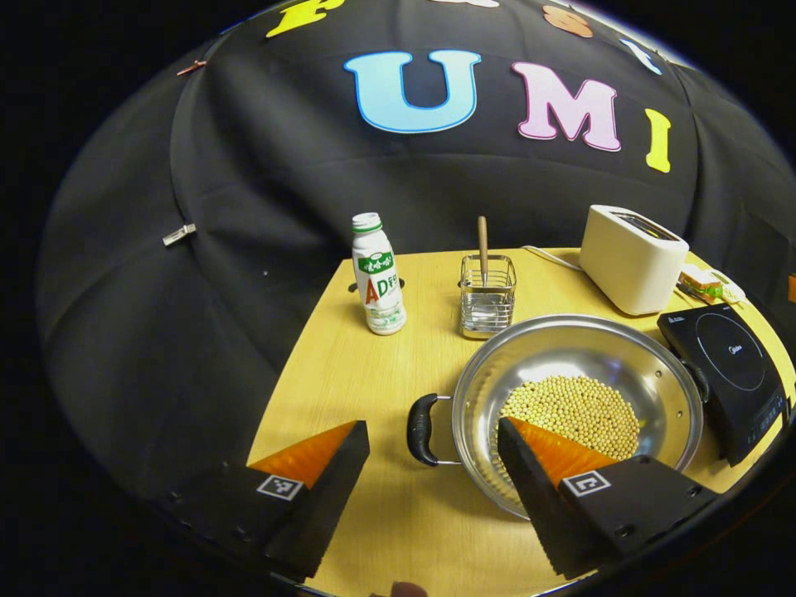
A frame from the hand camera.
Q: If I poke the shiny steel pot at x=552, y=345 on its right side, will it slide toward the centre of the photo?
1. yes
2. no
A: 1
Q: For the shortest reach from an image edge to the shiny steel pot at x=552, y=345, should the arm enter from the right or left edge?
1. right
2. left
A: 1
